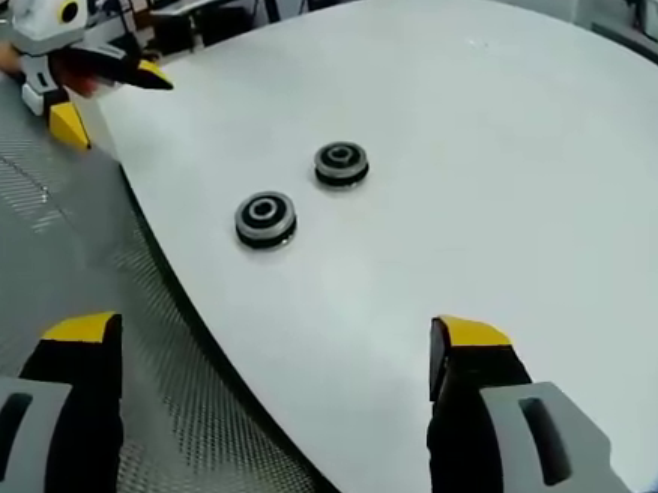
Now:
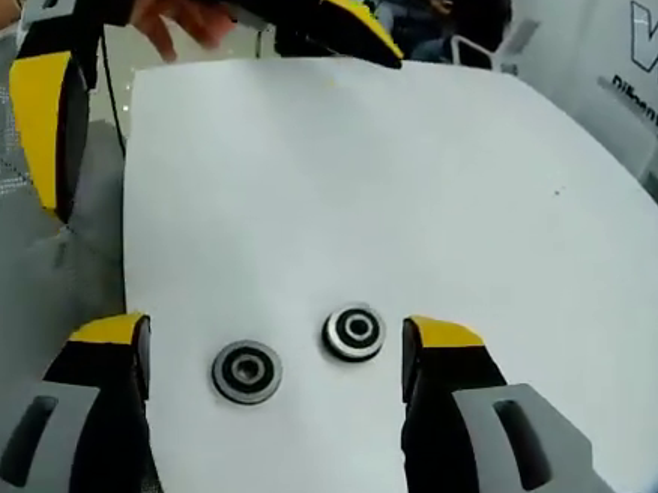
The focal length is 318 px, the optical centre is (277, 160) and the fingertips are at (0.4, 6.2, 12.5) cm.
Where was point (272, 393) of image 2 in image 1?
[291, 227]
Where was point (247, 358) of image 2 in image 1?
[260, 202]
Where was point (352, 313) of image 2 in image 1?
[332, 147]
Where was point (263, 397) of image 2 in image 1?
[284, 230]
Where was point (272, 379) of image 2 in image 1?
[286, 214]
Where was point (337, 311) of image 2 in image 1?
[320, 150]
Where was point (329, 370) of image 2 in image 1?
[329, 197]
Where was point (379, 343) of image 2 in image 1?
[364, 164]
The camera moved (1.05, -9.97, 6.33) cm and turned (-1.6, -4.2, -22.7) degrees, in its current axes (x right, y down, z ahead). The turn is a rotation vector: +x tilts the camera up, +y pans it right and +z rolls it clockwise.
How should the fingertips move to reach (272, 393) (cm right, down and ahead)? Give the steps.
Same point in image 1: (291, 227)
Lens distortion: too large to triangulate
Depth by eye: about 15.2 cm
Right of the camera: about -0.3 cm
Down from the camera: about 13.9 cm
Offset = (right, down, depth) - fingertips = (-0.3, 13.9, 15.2) - (0.4, 6.2, 12.5) = (-0.7, 7.7, 2.7) cm
Between the fingers? no
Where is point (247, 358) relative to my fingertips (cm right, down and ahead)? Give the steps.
Same point in image 1: (260, 202)
Lens distortion: too large to triangulate
Depth by eye: about 16.4 cm
Right of the camera: about -1.8 cm
Down from the camera: about 11.9 cm
Offset = (right, down, depth) - fingertips = (-1.8, 11.9, 16.4) - (0.4, 6.2, 12.5) = (-2.2, 5.7, 3.9) cm
Between the fingers? no
